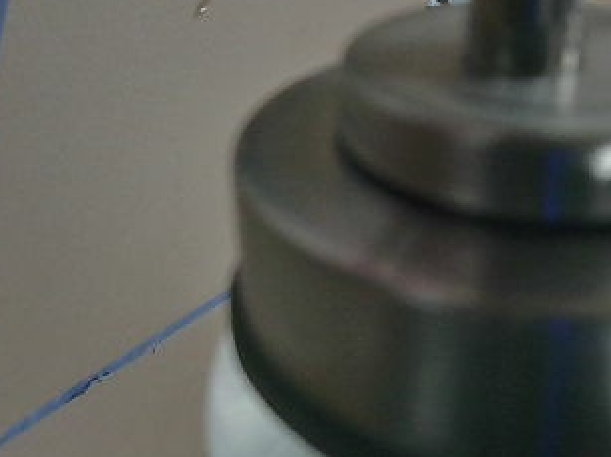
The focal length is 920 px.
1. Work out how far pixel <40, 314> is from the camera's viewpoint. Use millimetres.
That's 419mm.
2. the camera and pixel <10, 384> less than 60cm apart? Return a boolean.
True
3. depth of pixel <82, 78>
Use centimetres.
About 34.9cm.
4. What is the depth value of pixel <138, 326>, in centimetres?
I'd say 51.5cm.
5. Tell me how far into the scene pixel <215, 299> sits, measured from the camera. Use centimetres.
Maybe 59.7cm.
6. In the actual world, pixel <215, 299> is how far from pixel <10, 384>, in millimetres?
approx 185mm
